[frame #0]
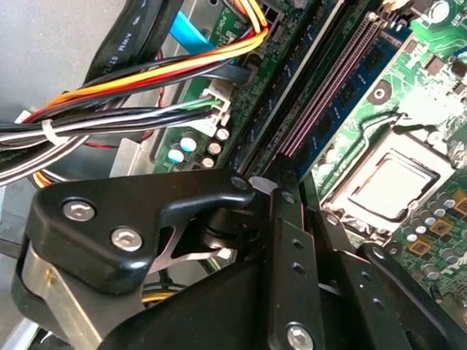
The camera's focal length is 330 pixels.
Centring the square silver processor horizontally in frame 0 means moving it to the left.
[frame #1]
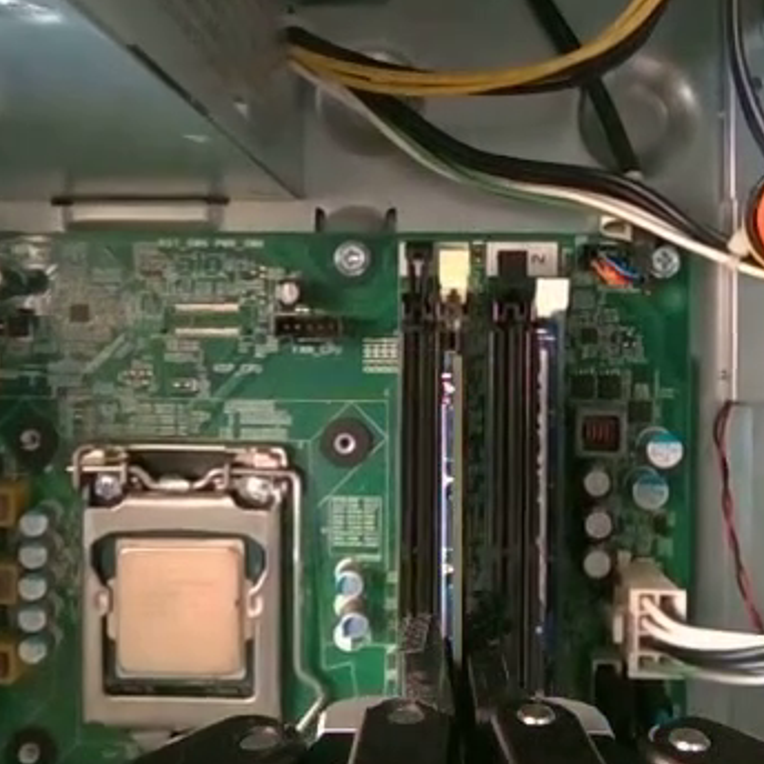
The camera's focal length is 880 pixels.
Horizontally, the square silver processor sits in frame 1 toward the left.
